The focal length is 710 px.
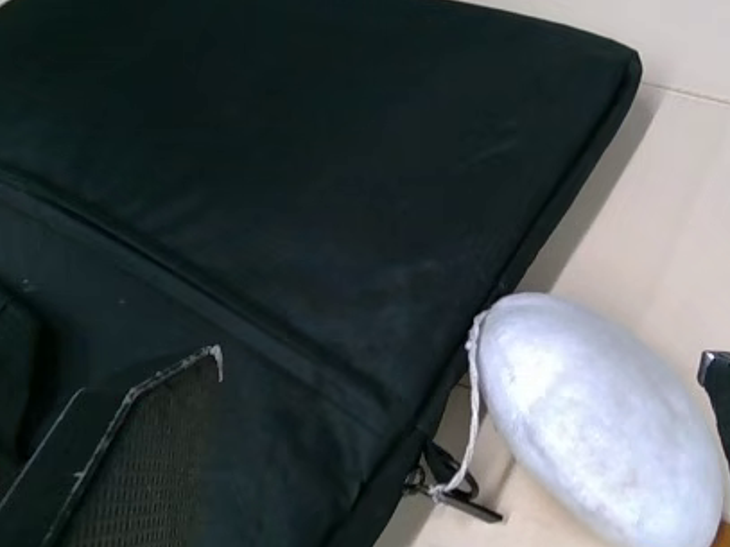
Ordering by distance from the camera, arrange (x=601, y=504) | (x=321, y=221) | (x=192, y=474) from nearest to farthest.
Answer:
(x=192, y=474)
(x=601, y=504)
(x=321, y=221)

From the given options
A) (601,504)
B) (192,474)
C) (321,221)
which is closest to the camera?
(192,474)

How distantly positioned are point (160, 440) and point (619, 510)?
150 millimetres

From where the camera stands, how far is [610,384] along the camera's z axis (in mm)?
199

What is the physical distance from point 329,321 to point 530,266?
3.37 inches

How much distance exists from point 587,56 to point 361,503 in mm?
204

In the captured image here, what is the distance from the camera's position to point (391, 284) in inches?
9.19

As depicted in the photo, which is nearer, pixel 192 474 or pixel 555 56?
pixel 192 474

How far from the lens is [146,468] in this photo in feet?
0.252

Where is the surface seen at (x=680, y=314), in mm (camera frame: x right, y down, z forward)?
(110, 14, 241)

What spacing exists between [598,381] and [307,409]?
86mm

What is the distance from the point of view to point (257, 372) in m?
0.226

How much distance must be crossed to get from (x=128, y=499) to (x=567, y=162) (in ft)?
0.744

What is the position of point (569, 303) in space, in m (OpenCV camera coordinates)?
(0.067, 0.010, 0.228)

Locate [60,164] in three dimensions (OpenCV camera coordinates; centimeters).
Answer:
(-13.2, -4.7, 31.7)

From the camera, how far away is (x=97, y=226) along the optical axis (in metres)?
0.285

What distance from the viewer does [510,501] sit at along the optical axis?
21.5 centimetres

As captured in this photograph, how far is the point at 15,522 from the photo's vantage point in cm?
6.2

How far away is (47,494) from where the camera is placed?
0.211 ft

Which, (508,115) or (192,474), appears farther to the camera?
(508,115)

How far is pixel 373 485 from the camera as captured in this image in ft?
0.668
